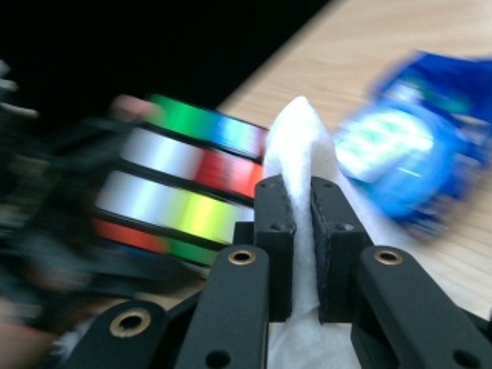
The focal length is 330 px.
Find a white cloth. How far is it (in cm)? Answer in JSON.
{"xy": [309, 345], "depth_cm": 8.3}
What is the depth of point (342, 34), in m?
0.49
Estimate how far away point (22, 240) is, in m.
0.15
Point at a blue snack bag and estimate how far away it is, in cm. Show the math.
Position in the image: (420, 140)
Opposite edges: (374, 202), (479, 58)
Apparent size = sqrt((479 - 374)**2 + (202 - 58)**2) = 178 px
Physical size ~ 13.3 cm
Distance = focal length * physical size / apparent size = 330 * 13.3 / 178 = 24.7 cm
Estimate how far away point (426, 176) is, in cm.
22.5
